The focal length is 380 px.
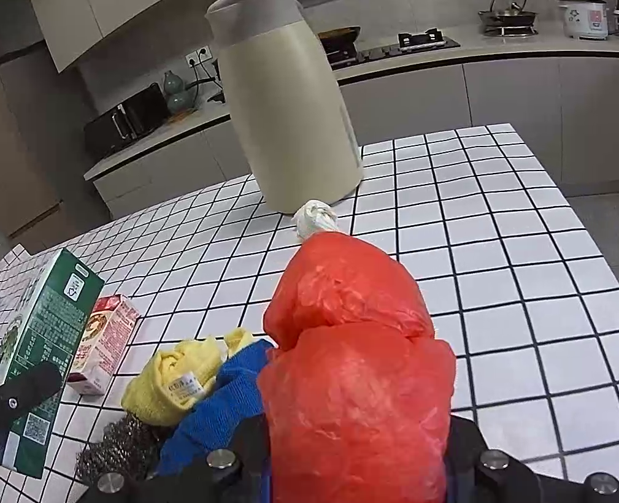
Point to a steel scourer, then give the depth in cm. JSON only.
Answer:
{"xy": [116, 446], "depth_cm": 21.1}

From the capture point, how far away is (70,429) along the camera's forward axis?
0.946 ft

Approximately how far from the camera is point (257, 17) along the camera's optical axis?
32.2cm

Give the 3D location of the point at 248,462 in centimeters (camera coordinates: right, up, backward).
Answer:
(-1.5, -4.7, -7.5)

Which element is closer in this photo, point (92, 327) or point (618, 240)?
point (92, 327)

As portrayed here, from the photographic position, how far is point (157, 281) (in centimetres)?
44.1

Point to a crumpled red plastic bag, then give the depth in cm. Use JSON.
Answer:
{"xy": [356, 407], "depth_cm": 7.5}

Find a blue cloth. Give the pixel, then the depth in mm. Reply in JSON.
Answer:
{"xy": [221, 407], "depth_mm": 195}

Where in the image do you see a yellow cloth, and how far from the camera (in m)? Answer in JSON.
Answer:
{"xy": [184, 370], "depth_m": 0.220}

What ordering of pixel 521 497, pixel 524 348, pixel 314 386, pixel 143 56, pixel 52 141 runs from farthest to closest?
pixel 143 56 → pixel 52 141 → pixel 524 348 → pixel 314 386 → pixel 521 497

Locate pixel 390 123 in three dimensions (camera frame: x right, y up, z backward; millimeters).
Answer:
(346, 575, -1581)

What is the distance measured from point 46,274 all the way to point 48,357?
1.84 inches

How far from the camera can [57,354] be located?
172 millimetres

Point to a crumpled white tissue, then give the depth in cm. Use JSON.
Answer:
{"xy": [315, 218], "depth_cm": 35.9}

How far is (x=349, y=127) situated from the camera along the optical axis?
41.5cm

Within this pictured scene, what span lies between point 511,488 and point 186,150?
1.97 m

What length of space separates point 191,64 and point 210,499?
8.029 ft

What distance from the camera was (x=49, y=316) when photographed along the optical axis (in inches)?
6.83

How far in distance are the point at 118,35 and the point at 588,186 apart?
2.84 meters

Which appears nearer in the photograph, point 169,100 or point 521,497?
point 521,497

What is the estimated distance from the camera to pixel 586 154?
4.711ft

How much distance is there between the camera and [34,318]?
0.540 ft
